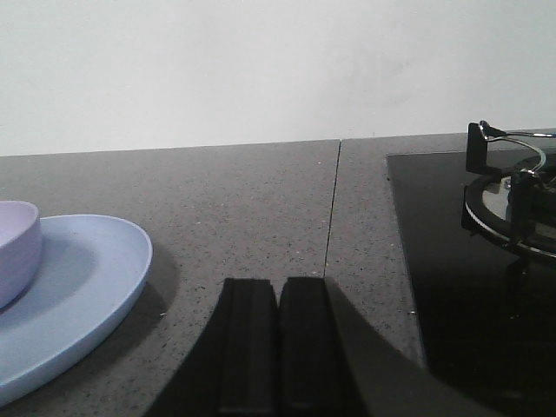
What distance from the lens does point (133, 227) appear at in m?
0.35

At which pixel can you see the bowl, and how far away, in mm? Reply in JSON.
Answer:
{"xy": [16, 248], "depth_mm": 287}

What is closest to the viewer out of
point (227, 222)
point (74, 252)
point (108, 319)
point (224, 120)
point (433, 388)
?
point (433, 388)

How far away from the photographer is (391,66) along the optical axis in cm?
58.5

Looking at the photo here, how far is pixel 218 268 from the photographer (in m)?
0.34

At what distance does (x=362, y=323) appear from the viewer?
9.1 cm

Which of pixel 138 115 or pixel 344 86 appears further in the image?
pixel 138 115

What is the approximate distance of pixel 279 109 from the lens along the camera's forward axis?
2.087ft

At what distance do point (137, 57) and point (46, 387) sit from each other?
51.5cm

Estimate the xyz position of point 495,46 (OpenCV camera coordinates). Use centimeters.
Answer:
(27.6, -18.8, 55.2)

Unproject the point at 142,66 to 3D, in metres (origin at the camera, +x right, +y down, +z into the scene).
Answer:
(-0.202, -0.191, 0.645)

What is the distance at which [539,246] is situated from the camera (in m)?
0.30

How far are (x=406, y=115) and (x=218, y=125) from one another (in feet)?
0.91

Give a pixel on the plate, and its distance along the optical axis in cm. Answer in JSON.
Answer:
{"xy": [86, 278], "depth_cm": 33.0}

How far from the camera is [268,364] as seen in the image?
0.08 m

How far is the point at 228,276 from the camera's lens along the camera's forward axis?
12.72 inches

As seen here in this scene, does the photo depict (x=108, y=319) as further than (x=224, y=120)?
No

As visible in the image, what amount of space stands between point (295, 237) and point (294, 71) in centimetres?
31.8

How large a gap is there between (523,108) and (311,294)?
0.58 metres

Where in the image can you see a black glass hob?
(451,260)

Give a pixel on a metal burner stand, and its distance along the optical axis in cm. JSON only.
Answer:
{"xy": [512, 195], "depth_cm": 33.3}
